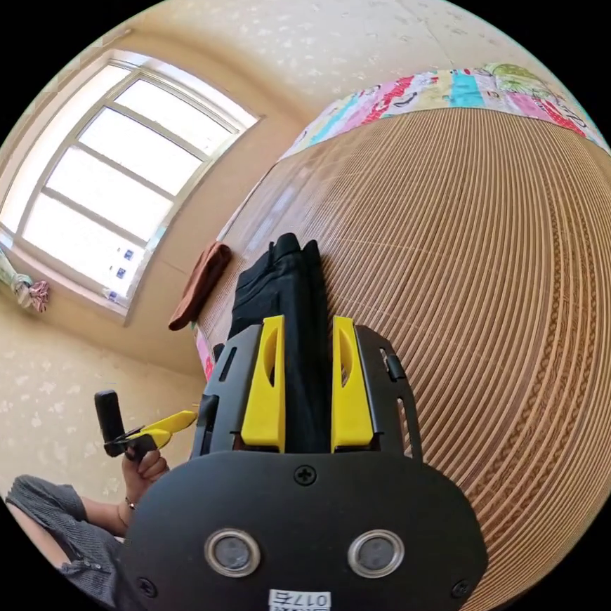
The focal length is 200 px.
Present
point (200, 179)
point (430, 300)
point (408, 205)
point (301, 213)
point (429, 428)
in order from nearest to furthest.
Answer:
1. point (429, 428)
2. point (430, 300)
3. point (408, 205)
4. point (301, 213)
5. point (200, 179)

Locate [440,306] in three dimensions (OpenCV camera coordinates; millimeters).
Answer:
(124, -1, 157)

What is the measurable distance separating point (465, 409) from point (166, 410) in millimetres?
1250

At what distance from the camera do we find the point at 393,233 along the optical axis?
0.229 meters

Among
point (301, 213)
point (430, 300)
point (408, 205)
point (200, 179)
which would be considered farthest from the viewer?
point (200, 179)

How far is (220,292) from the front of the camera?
1.751ft

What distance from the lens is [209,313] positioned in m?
0.521

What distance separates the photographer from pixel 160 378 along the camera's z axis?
3.380 ft

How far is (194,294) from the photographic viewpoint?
547 mm

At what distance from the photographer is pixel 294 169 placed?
60.1 cm

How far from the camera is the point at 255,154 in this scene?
3.538 feet

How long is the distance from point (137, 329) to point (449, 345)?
1465mm

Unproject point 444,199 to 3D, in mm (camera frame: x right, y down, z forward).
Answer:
(175, -139, 196)

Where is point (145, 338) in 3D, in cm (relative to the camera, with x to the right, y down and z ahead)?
(-104.7, 19.2, 101.7)

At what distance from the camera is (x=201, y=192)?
3.297ft

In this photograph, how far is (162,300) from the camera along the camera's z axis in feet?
3.389

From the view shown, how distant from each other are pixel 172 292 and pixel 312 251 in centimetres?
113.1

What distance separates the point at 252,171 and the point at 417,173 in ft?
3.970

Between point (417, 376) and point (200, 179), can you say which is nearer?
point (417, 376)

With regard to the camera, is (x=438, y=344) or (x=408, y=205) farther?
(x=408, y=205)

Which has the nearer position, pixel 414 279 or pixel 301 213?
pixel 414 279

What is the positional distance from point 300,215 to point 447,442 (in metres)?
0.443

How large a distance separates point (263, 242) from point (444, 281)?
41.9 centimetres
